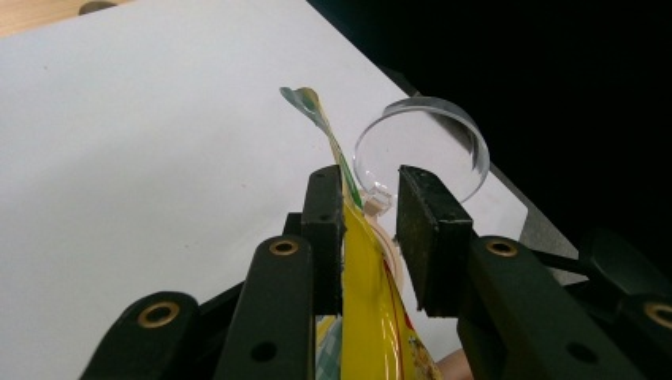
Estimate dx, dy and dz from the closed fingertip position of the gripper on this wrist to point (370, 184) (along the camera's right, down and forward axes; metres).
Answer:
(0.013, -0.011, 0.114)

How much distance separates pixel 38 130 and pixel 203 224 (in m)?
0.14

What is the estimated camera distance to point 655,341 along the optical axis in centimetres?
5.7

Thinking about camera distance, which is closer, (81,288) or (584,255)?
(81,288)

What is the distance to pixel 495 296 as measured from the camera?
6.2cm

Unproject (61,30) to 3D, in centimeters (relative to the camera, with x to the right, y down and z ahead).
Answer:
(-24.4, -14.2, 30.3)

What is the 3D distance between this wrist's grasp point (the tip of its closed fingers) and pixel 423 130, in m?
0.10

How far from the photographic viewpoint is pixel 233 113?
0.34 metres

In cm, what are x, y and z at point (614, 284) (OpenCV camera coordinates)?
(30.4, 10.3, 37.3)

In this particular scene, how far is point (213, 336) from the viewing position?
6.6 cm

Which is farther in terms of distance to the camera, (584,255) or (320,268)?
(584,255)

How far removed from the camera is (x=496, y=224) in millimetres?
437

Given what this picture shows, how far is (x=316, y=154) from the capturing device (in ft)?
1.20

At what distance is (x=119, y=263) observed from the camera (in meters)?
0.24

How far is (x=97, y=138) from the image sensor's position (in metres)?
0.28

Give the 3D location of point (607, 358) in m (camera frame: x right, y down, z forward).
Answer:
(0.038, 0.024, 0.048)

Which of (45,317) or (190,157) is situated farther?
(190,157)

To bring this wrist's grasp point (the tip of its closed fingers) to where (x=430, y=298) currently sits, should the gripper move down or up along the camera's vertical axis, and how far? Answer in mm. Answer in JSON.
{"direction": "down", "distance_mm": 19}

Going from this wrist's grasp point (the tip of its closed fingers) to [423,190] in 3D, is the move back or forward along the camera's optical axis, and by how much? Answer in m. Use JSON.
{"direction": "back", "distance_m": 0.020}

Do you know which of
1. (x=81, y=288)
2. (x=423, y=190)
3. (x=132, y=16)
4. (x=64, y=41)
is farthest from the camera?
(x=132, y=16)

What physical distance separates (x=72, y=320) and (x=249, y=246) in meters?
0.13

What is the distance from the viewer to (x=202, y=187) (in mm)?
295

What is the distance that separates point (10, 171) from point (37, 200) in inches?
1.09

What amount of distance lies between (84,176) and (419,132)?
247 millimetres

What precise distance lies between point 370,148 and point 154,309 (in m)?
0.17

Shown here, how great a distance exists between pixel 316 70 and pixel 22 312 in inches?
13.76

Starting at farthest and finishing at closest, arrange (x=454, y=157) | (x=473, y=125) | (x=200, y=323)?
(x=454, y=157) → (x=473, y=125) → (x=200, y=323)
